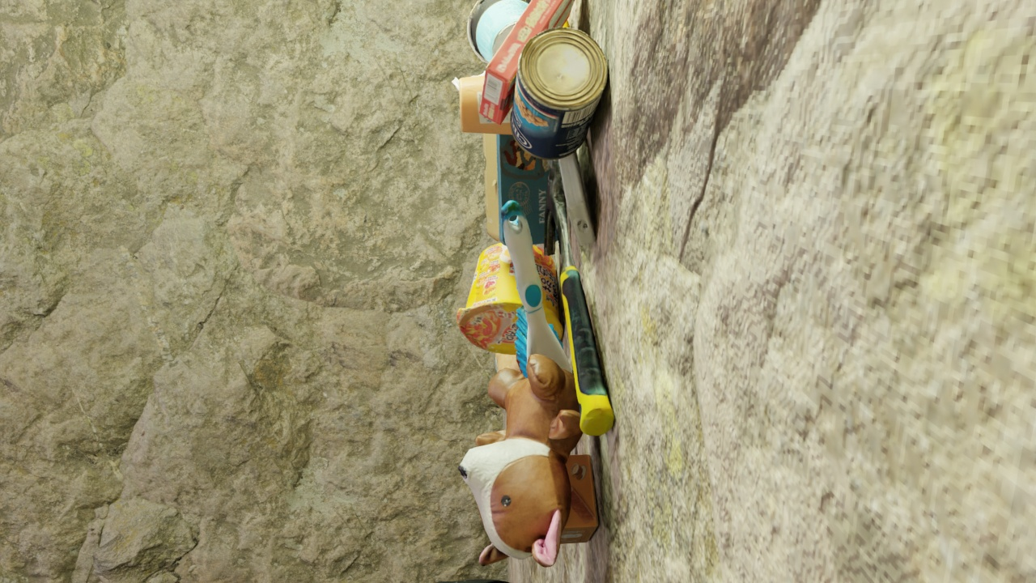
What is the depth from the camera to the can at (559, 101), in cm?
65.3
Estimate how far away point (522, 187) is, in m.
0.895
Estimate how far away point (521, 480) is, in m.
0.652
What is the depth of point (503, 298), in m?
0.948
